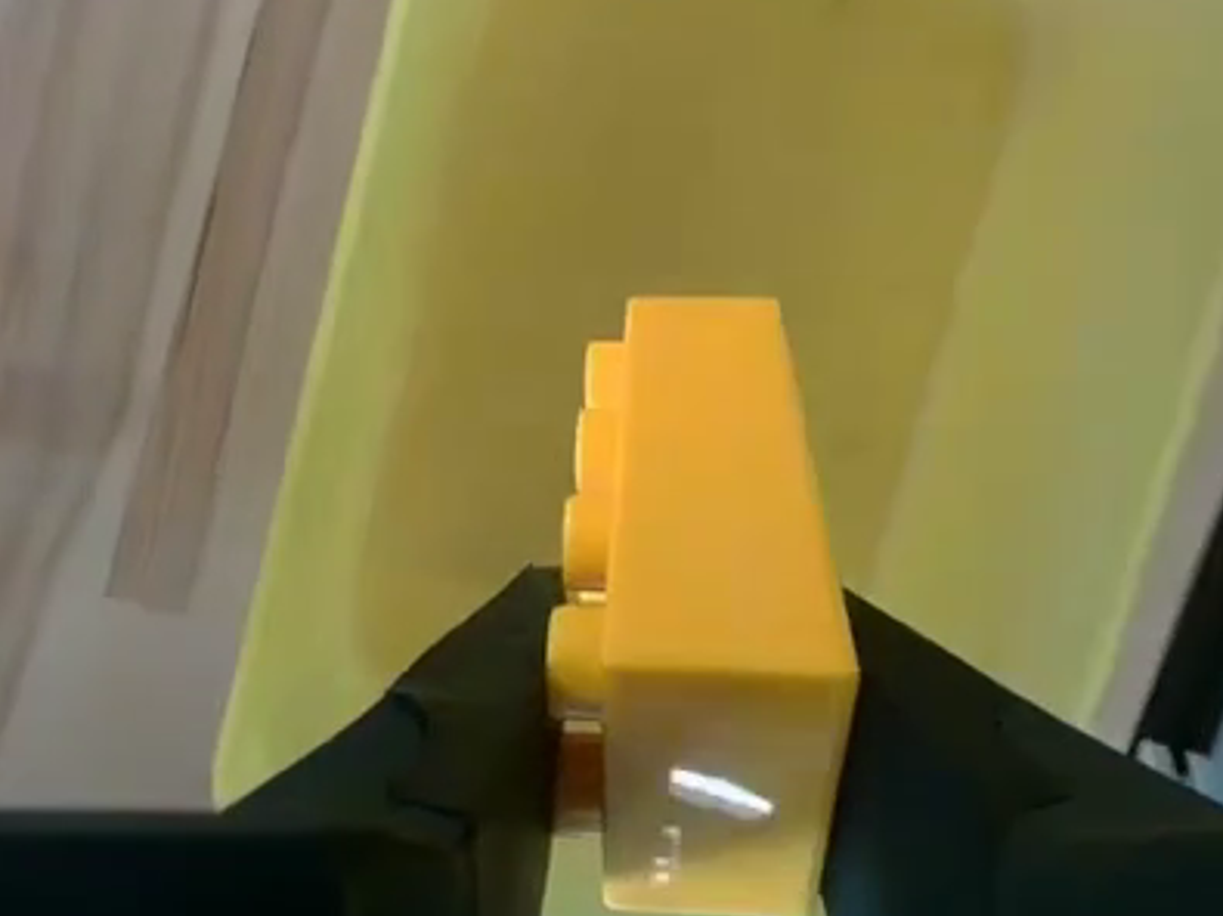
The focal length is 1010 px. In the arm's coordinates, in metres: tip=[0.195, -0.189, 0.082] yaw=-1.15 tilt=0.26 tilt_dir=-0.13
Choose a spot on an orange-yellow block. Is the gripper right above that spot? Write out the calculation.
Orange-yellow block: pixel (710, 561)
Spot straight below the gripper: (681, 620)
Error right in the picture ≈ -0.002 m
Error up in the picture ≈ 0.012 m
Picture right, in the arm's axes = (cos(yaw), sin(yaw)) = (cos(-1.15), sin(-1.15)) = (0.408, -0.913)
Picture up, in the arm's axes = (-sin(yaw), cos(yaw)) = (0.913, 0.408)
Move = error right · picture right + error up · picture up = -0.002 · (0.408, -0.913) + 0.012 · (0.913, 0.408) = (0.010, 0.007) m
Goal = tip + move = (0.195, -0.189) + (0.010, 0.007) = (0.205, -0.182) m
Distance to move = √(0.010² + 0.007²) = 0.012 m
Lined up (within 0.02 m)? 0.012 < 0.02, so yes
